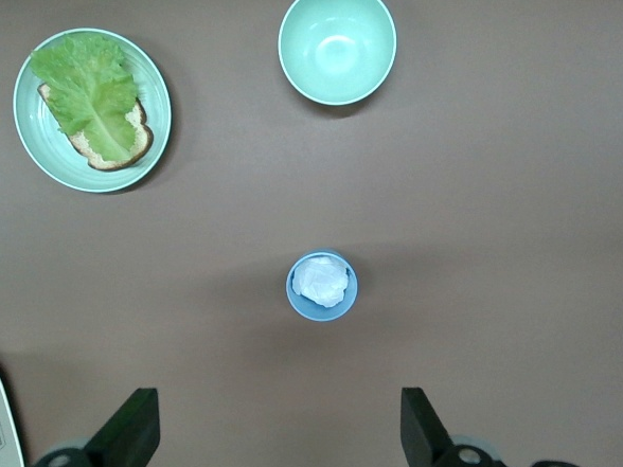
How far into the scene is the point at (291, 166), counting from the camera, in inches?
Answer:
21.4 in from the camera.
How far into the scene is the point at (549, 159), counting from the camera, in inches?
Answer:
21.2 in from the camera.
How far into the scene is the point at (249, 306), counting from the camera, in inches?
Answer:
22.3 in from the camera.
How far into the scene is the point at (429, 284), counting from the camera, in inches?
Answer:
22.0 in from the camera.
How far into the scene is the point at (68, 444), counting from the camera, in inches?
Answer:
23.5 in from the camera.
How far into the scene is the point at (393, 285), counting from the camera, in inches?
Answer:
22.1 in from the camera.
